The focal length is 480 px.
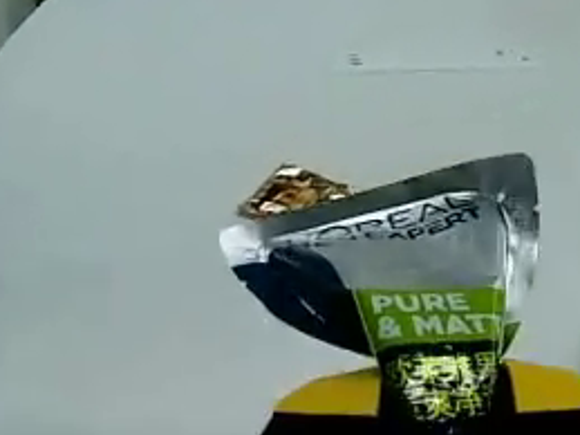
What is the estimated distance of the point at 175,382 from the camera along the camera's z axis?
0.784ft

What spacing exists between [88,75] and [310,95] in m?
0.26

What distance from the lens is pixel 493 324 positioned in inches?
3.92

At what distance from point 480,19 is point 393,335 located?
69.6 centimetres

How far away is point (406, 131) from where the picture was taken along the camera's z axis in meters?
0.41

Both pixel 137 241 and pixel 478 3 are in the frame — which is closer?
pixel 137 241

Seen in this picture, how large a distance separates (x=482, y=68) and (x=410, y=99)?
0.14 metres

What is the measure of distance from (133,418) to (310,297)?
0.534 feet

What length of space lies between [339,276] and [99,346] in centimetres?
19.7

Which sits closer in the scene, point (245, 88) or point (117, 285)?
point (117, 285)

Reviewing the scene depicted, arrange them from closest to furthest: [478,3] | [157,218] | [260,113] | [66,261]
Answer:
[66,261] → [157,218] → [260,113] → [478,3]

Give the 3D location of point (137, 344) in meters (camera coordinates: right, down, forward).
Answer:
(-0.090, 0.072, 0.255)

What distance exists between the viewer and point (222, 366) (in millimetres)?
246

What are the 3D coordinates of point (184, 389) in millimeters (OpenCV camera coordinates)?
(-60, 89, 236)

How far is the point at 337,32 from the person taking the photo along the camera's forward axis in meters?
0.58

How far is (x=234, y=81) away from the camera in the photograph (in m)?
0.47

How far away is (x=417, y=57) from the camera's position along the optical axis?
0.53 m

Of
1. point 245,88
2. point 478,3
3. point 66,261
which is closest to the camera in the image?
point 66,261

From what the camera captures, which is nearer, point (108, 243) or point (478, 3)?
point (108, 243)

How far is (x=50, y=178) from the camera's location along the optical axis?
360 mm

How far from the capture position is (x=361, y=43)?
0.55 metres

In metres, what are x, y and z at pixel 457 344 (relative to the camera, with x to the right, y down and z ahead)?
(0.036, 0.029, 0.099)

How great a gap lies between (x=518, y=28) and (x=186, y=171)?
1.875ft
